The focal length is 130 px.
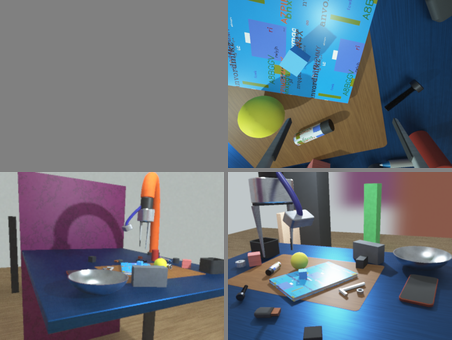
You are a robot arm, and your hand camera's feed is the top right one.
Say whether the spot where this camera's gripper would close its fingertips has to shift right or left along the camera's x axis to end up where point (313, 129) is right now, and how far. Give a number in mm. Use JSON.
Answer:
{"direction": "left", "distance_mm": 45}

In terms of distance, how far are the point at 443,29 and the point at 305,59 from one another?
0.174m

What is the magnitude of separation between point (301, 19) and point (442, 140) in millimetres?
333

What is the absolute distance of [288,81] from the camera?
18.5 centimetres

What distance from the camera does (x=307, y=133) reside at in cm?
22.3

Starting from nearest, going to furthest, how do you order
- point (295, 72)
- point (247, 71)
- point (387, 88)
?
1. point (295, 72)
2. point (247, 71)
3. point (387, 88)

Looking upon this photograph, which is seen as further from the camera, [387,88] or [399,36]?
[387,88]

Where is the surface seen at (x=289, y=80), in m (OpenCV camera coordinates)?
(-0.069, -0.005, 0.184)

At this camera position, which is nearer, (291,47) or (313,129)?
(291,47)

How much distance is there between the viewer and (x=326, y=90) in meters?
0.193

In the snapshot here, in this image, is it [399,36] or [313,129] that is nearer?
[399,36]

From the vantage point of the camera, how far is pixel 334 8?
0.145 m

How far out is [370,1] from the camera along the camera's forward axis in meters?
0.143

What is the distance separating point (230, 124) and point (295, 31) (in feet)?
0.670

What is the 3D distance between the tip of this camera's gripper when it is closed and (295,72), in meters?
0.080

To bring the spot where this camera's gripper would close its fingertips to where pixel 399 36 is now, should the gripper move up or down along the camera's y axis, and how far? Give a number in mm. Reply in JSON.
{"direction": "up", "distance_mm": 90}

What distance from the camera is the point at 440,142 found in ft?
0.892

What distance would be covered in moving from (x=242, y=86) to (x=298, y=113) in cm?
8.9

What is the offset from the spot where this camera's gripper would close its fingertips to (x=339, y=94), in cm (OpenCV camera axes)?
(-0.3, -1.5, 8.5)

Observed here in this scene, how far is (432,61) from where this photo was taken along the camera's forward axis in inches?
7.40

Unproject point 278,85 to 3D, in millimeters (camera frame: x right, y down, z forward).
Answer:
(-86, 2, 187)

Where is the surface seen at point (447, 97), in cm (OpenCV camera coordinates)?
(17.5, 2.2, 21.9)

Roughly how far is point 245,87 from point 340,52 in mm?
140

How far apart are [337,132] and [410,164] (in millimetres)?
172

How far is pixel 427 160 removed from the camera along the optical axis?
0.211 metres

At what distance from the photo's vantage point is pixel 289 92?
193 mm

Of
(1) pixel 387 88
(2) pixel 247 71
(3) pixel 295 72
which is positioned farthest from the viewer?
(1) pixel 387 88
